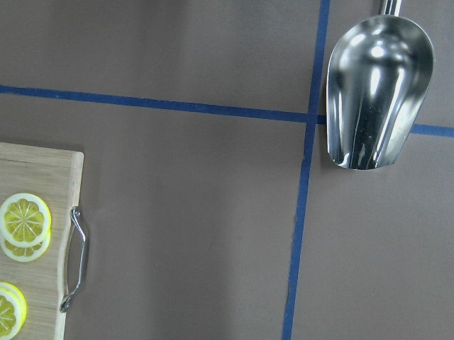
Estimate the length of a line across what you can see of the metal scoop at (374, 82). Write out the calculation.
Real size ~ 14.9 cm
Edges: (347, 167), (397, 16)
Size in pixels = sqrt((397 - 347)**2 + (167 - 16)**2) = 159 px
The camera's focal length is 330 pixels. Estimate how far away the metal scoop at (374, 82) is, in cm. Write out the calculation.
Depth = focal length * real size / size in pixels = 330 * 14.9 / 159 = 30.9 cm
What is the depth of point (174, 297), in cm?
36.6
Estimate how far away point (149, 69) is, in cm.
36.7
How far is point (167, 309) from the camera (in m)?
0.367
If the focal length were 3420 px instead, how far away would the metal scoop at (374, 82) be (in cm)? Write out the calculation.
Depth = focal length * real size / size in pixels = 3420 * 14.9 / 159 = 320.5 cm
